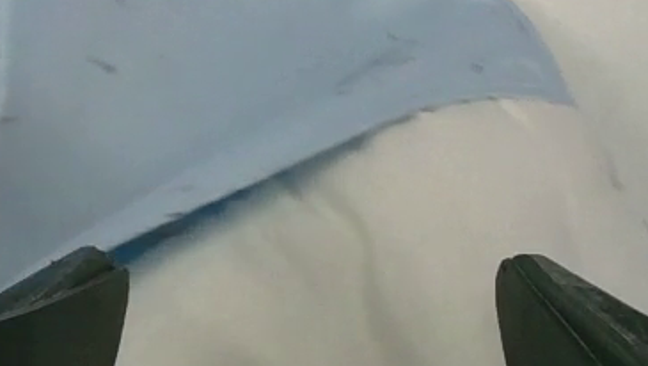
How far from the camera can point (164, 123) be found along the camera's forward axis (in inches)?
14.82

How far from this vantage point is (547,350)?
0.386 ft

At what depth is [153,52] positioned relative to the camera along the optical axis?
15.56 inches

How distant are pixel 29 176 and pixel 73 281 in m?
0.29

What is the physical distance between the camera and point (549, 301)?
11.8cm

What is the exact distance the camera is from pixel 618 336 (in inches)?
3.85

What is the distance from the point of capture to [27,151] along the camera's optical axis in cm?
39.9

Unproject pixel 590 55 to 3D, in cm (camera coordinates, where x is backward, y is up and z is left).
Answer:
(-38.8, 6.4, -13.5)

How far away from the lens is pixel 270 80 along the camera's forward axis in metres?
0.37

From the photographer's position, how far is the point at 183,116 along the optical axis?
0.38 meters

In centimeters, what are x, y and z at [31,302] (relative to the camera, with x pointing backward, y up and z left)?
(-10.9, -1.7, 4.2)

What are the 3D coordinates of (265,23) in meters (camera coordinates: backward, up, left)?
(-0.386, 0.080, 0.029)

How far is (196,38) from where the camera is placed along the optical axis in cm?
39.1
